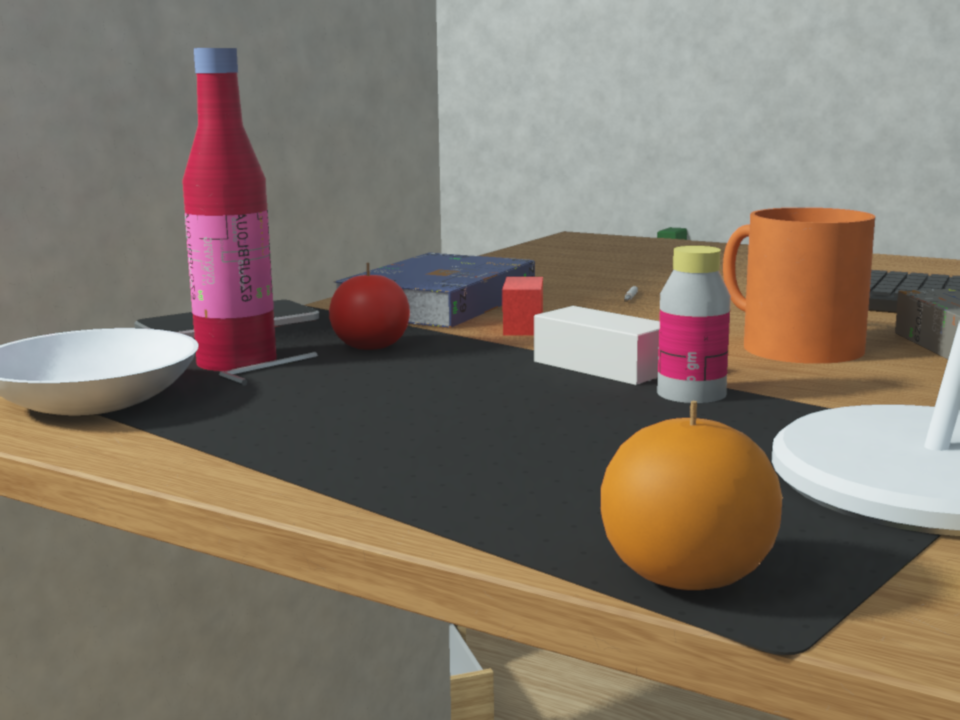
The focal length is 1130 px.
Range to the bottle at x=694, y=328?
Answer:
It's roughly 28.8 inches from the lens.
How much farther from the camera is the surface at x=323, y=318 than the hex key at x=263, y=366?
Answer:
Around 6.7 inches, I think.
distance camera the mug at x=804, y=283
Answer:
Estimated at 32.6 inches.
Distance of the box at x=598, y=344 from the lens?
Answer:
Close to 31.6 inches.
How far from the camera would you say the surface at x=918, y=396 is?
Answer:
Looks like 29.8 inches.
Between the hex key at x=263, y=366 and the mug at x=804, y=283, what's the distance?
Answer:
Approximately 15.9 inches.
